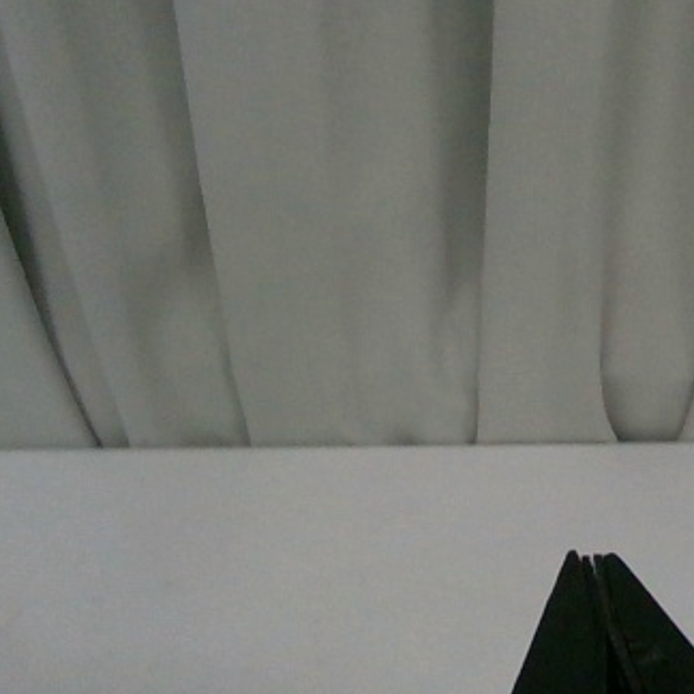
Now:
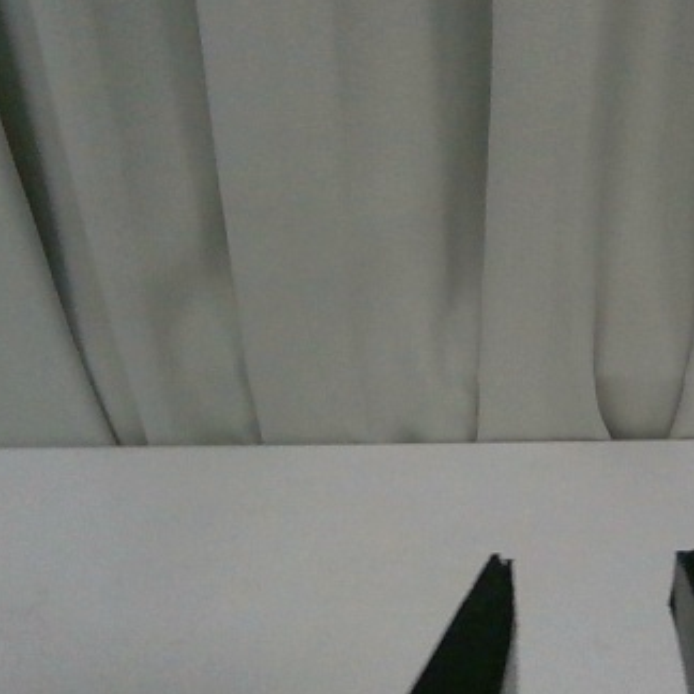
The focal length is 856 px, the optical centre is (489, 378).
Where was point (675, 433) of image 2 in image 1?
[686, 436]
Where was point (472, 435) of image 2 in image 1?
[471, 438]
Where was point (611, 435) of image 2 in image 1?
[618, 438]
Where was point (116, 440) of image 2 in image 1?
[96, 442]
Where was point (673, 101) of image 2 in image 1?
[689, 86]
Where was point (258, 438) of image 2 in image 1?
[245, 440]
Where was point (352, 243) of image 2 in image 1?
[342, 238]
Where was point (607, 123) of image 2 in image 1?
[617, 109]
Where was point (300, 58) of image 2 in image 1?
[283, 39]
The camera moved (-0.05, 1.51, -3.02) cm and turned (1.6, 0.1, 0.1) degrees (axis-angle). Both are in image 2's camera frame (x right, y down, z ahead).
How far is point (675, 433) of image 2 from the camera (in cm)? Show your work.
In image 1: (686, 436)
Lens distortion: small
With the camera's turn undone = (686, 436) rotated by (-1.6, -0.1, -0.1) degrees = (685, 460)
Disparity in y = 460 - 433 = 27 px
Pixels from centre = 460 - 378 = 82 px
Depth = (focal length * move down - pixels from centre * move ahead) / disparity = (856 * 1.51 - 82 * (-3.02)) / 27 = (1292.56 - (-247.64)) / 27 = 1540.2 / 27 = 57.0 cm
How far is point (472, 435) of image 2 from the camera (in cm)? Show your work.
In image 1: (471, 438)
Lens distortion: small
With the camera's turn undone = (471, 438) rotated by (-1.6, -0.1, -0.1) degrees = (470, 462)
Disparity in y = 462 - 435 = 27 px
Pixels from centre = 462 - 378 = 84 px
Depth = (focal length * move down - pixels from centre * move ahead) / disparity = (856 * 1.51 - 84 * (-3.02)) / 27 = (1292.56 - (-253.68)) / 27 = 1546.24 / 27 = 57.3 cm
